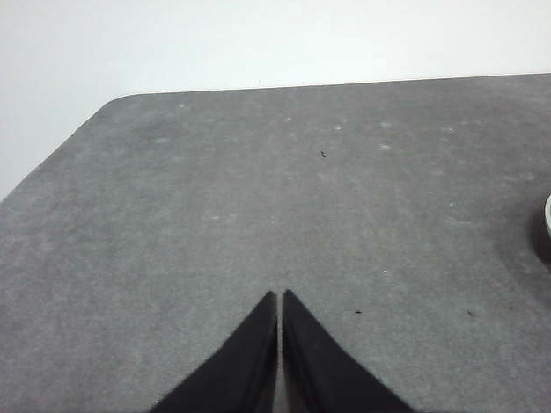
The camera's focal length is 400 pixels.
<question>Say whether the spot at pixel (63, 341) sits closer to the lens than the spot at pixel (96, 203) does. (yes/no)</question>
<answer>yes</answer>
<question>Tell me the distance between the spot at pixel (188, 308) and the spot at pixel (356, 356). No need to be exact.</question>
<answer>roughly 0.12 m</answer>
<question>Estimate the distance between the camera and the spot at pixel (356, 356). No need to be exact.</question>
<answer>roughly 0.24 m</answer>
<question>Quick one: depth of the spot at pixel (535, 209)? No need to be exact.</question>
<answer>roughly 0.36 m</answer>
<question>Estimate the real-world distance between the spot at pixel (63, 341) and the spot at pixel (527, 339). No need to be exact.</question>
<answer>roughly 0.29 m</answer>
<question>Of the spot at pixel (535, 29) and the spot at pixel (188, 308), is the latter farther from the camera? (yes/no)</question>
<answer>no</answer>
